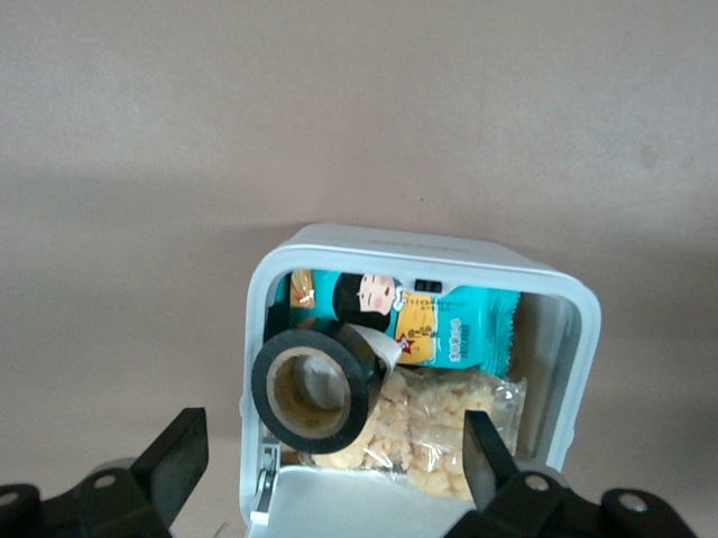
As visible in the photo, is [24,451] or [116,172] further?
[24,451]

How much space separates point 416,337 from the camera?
192mm

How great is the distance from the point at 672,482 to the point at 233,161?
0.405 m

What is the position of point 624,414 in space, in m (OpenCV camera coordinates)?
(0.196, 0.105, 0.322)

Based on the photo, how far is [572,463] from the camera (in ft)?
1.090

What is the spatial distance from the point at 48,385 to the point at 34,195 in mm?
141

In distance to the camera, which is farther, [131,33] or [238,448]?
[238,448]

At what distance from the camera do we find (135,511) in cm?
8.8

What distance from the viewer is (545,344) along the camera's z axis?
20.1 cm

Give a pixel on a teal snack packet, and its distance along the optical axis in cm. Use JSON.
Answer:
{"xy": [450, 327], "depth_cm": 19.0}

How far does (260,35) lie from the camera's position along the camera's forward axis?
265 millimetres

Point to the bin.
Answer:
(421, 246)

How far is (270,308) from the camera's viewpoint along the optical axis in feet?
0.594

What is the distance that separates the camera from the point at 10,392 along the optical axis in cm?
32.5

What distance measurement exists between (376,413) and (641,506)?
0.396ft

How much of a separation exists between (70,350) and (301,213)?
0.658 feet

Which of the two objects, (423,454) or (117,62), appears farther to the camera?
(117,62)

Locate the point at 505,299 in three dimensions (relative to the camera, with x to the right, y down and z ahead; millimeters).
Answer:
(64, 12, 193)

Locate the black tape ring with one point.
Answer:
[311, 388]

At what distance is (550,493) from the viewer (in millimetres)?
100
